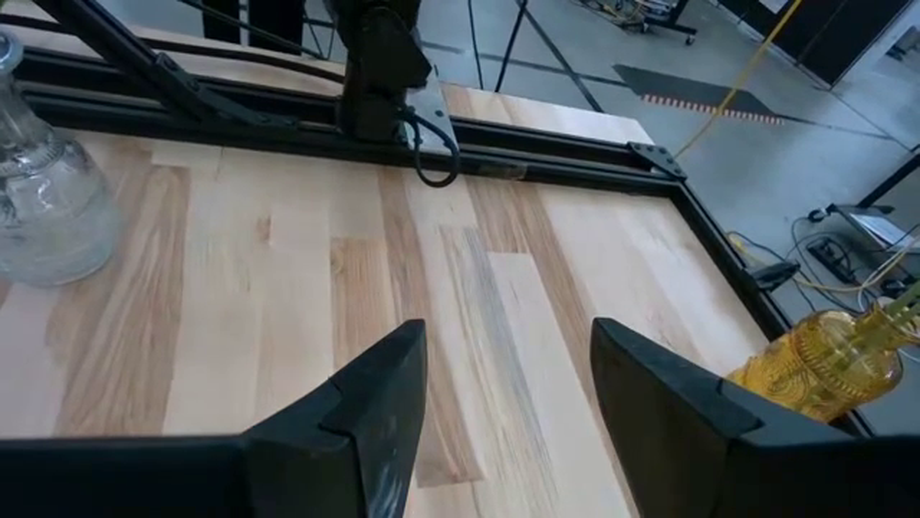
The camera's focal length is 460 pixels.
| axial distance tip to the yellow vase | 174 millimeters |
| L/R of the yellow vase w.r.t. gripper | Right |
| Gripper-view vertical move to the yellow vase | Down |
